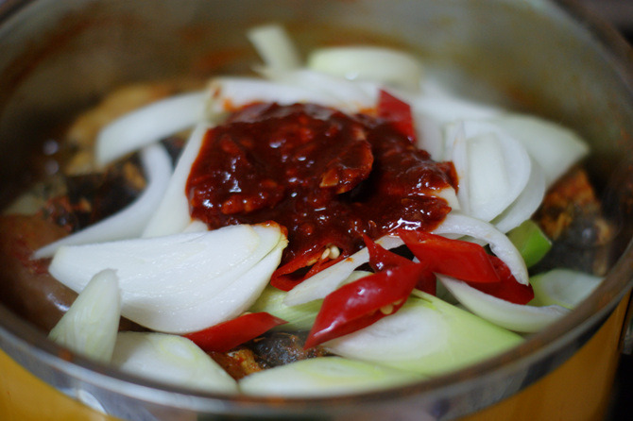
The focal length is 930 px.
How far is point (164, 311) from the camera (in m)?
0.26
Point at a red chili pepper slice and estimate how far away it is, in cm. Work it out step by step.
Position in the image: (364, 302)
Endpoints: (305, 342), (426, 265)
Span in the image = √((426 − 305)² + (342 − 265)²) = 143 px
True span ≈ 3.8 cm
Depth = focal length × true span / span in the image = 930 × 3.8 / 143 = 24.7 cm
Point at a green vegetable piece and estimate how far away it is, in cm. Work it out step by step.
Position in the image: (426, 338)
Endpoints: (324, 344), (517, 334)
Span in the image = √((517 − 324)² + (344 − 334)²) = 193 px
True span ≈ 5.1 cm
Depth = focal length × true span / span in the image = 930 × 5.1 / 193 = 24.6 cm
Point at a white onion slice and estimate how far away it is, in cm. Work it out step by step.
Position in the image: (179, 274)
Endpoints: (53, 276), (276, 266)
Span in the image = √((276 − 53)² + (276 − 266)²) = 223 px
True span ≈ 6.3 cm
Depth = focal length × true span / span in the image = 930 × 6.3 / 223 = 26.3 cm
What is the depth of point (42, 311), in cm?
27.0
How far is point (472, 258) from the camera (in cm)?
25.5
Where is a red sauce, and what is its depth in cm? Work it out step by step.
Position in the image: (315, 177)
Endpoints: (194, 166), (454, 185)
Span in the image = √((454 − 194)² + (185 − 166)²) = 261 px
True span ≈ 7.9 cm
Depth = focal length × true span / span in the image = 930 × 7.9 / 261 = 28.1 cm
